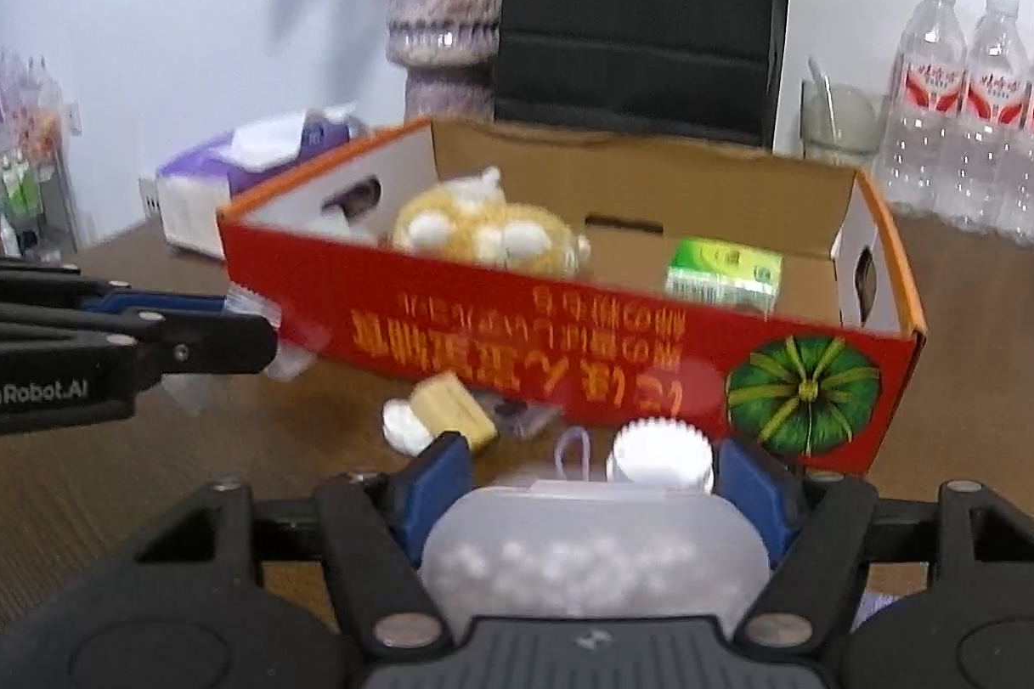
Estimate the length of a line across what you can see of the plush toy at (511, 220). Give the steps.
True size ≈ 9.4 cm
Endpoints: (407, 203), (570, 230)
Size in the image = √((570 − 407)² + (230 − 203)²) = 165 px
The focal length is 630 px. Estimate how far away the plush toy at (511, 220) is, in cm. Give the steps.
Distance = focal length × true size ÷ size in the image = 630 × 9.4 ÷ 165 = 35.9 cm
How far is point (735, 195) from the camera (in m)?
0.43
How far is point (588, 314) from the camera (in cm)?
24.2
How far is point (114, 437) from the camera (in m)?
0.23
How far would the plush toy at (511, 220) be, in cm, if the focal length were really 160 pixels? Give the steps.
Distance = focal length × true size ÷ size in the image = 160 × 9.4 ÷ 165 = 9.1 cm
